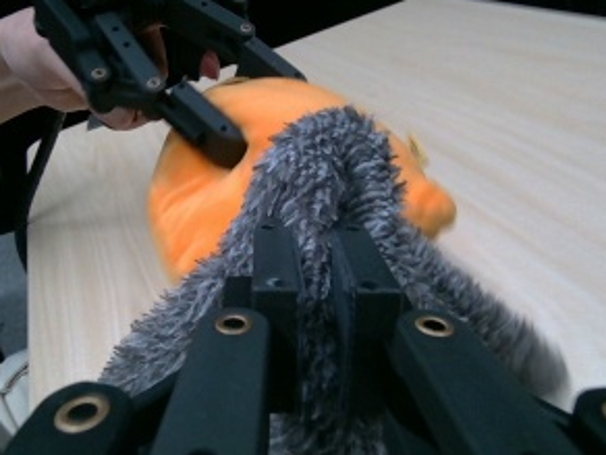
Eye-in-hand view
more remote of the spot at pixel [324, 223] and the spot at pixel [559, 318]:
The spot at pixel [559, 318].
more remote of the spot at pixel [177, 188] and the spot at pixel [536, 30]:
The spot at pixel [536, 30].
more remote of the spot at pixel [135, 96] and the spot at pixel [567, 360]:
The spot at pixel [567, 360].
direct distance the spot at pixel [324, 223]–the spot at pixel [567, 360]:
6.5 inches.
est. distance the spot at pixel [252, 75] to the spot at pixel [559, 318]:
7.5 inches.
